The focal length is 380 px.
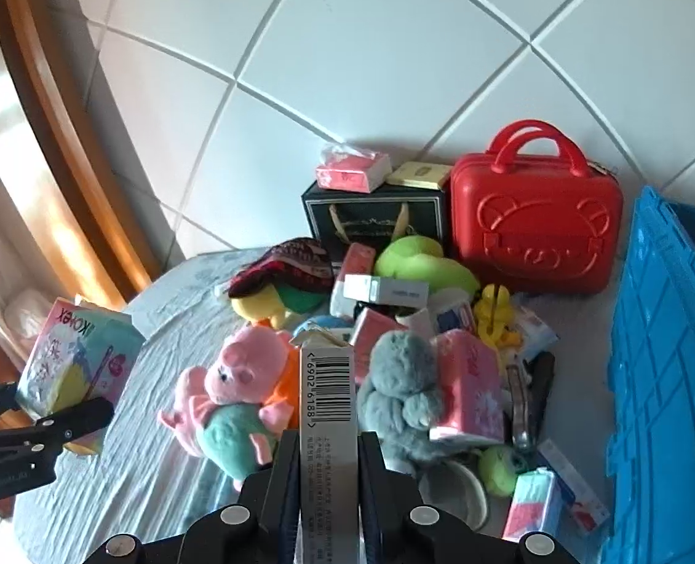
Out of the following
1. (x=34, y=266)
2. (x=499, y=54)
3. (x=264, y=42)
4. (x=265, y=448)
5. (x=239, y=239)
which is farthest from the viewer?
(x=34, y=266)

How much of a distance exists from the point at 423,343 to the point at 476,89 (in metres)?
0.536

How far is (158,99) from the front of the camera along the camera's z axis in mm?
774

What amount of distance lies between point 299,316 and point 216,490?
35.4 cm

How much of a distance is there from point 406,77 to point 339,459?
728 millimetres

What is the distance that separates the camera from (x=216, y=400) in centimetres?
45.3

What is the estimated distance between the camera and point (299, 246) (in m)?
0.702

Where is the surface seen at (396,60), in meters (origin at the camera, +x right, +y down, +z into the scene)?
(0.097, -0.433, 0.641)

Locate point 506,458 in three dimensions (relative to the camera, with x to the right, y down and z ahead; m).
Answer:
(0.183, 0.191, 0.366)

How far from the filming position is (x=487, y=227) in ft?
1.894

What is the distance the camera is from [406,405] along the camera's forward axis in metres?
0.366

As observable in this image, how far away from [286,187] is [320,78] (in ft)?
0.909

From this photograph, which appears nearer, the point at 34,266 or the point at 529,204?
the point at 529,204

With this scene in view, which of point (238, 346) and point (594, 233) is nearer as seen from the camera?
point (238, 346)

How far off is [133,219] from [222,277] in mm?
359

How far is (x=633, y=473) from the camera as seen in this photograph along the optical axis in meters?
0.227

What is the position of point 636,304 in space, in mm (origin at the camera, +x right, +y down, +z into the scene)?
(302, 9, 312)

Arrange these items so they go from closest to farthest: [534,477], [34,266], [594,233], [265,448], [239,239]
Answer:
[534,477] → [265,448] → [594,233] → [239,239] → [34,266]

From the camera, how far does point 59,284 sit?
1287mm

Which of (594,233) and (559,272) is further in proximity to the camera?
(559,272)

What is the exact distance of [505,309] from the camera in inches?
20.69

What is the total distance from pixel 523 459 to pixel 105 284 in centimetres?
116.8

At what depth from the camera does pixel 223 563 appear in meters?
0.053
